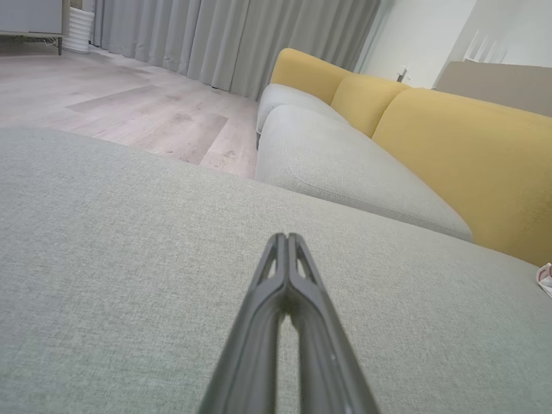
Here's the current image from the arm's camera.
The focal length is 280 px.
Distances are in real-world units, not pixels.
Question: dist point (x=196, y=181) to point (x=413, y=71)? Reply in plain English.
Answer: As the crow flies, point (x=196, y=181) to point (x=413, y=71) is 7 feet.

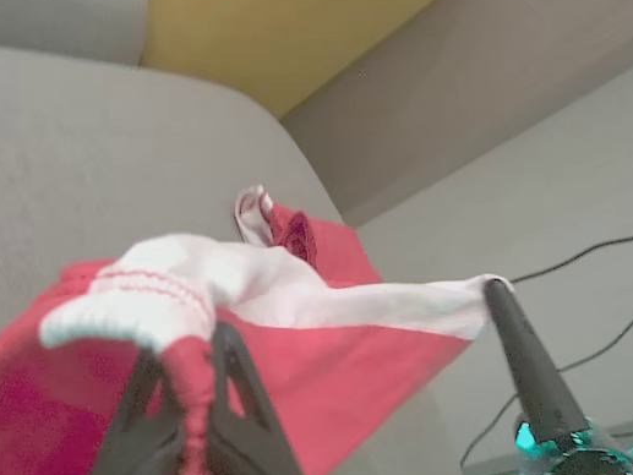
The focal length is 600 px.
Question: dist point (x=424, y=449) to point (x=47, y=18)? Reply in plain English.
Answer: As the crow flies, point (x=424, y=449) to point (x=47, y=18) is 2 feet.

